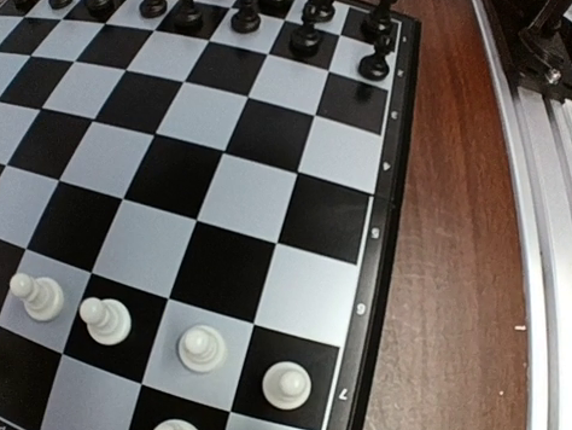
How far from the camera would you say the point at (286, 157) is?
0.168 m.

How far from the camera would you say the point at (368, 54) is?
0.204 m.

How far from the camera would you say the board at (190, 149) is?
0.164 m.

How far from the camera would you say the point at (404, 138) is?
0.182 m.

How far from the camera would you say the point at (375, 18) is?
0.208 m.

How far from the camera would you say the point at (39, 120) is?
0.164 m.

